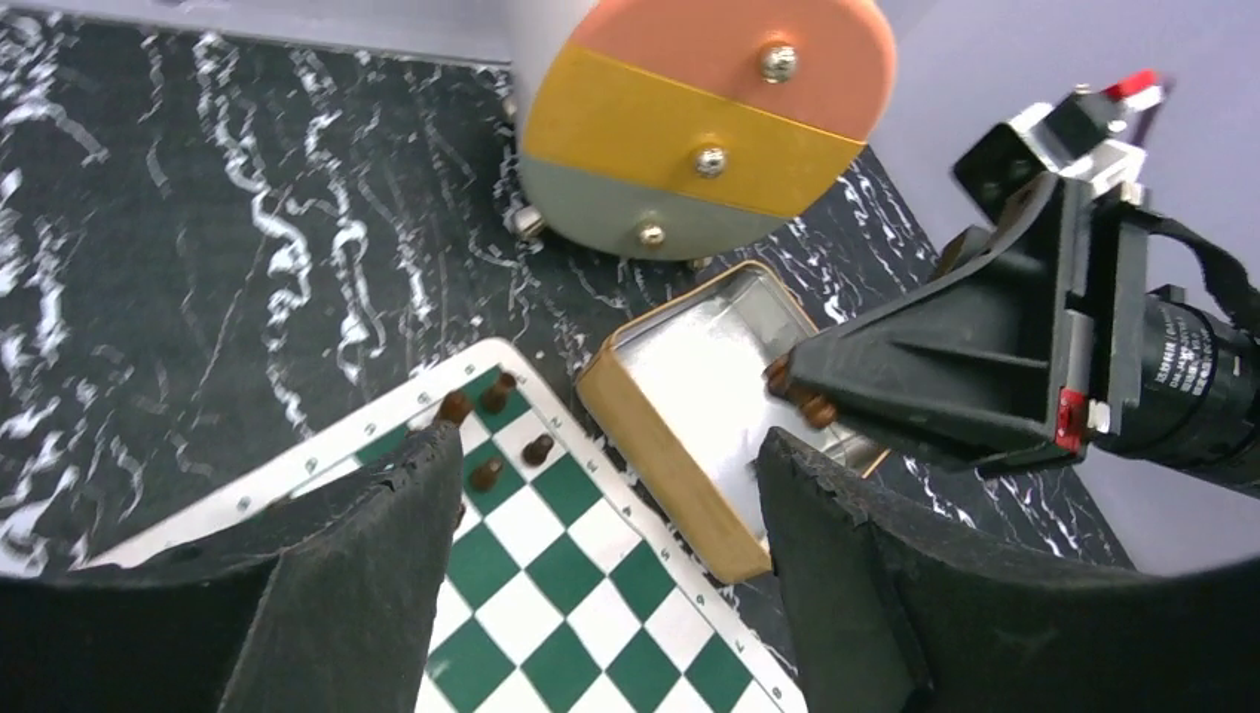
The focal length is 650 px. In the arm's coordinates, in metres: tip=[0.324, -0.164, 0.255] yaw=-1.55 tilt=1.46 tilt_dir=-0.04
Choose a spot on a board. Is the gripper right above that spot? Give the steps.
Board: at (589, 624)
Spot straight below the gripper: (405, 622)
Error right in the picture ≈ 0.102 m
Error up in the picture ≈ 0.008 m
Picture right, in the arm's axes = (cos(yaw), sin(yaw)) = (cos(-1.55), sin(-1.55)) = (0.021, -1.000)
Picture up, in the arm's axes = (-sin(yaw), cos(yaw)) = (1.000, 0.021)
Move = error right · picture right + error up · picture up = 0.102 · (0.021, -1.000) + 0.008 · (1.000, 0.021) = (0.010, -0.102) m
Goal = tip + move = (0.324, -0.164) + (0.010, -0.102) = (0.334, -0.266) m
Length of the move = √(0.010² + (-0.102)²) = 0.102 m
Lined up (within 0.02 m)? 0.102 ≥ 0.02, so no
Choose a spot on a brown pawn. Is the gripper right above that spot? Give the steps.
Brown pawn: at (501, 389)
Spot straight below the gripper: (405, 622)
Error right in the picture ≈ 0.030 m
Error up in the picture ≈ 0.131 m
Picture right, in the arm's axes = (cos(yaw), sin(yaw)) = (cos(-1.55), sin(-1.55)) = (0.021, -1.000)
Picture up, in the arm's axes = (-sin(yaw), cos(yaw)) = (1.000, 0.021)
Move = error right · picture right + error up · picture up = 0.030 · (0.021, -1.000) + 0.131 · (1.000, 0.021) = (0.132, -0.027) m
Goal = tip + move = (0.324, -0.164) + (0.132, -0.027) = (0.456, -0.191) m
Length of the move = √(0.132² + (-0.027)²) = 0.135 m
Lined up (within 0.02 m)? 0.135 ≥ 0.02, so no
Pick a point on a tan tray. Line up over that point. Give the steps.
Tan tray: at (670, 386)
Spot straight below the gripper: (405, 622)
Error right in the picture ≈ 0.163 m
Error up in the picture ≈ 0.180 m
Picture right, in the arm's axes = (cos(yaw), sin(yaw)) = (cos(-1.55), sin(-1.55)) = (0.021, -1.000)
Picture up, in the arm's axes = (-sin(yaw), cos(yaw)) = (1.000, 0.021)
Move = error right · picture right + error up · picture up = 0.163 · (0.021, -1.000) + 0.180 · (1.000, 0.021) = (0.183, -0.159) m
Goal = tip + move = (0.324, -0.164) + (0.183, -0.159) = (0.507, -0.323) m
Length of the move = √(0.183² + (-0.159)²) = 0.242 m
Already lined up (within 0.02 m)? 0.242 ≥ 0.02, so no
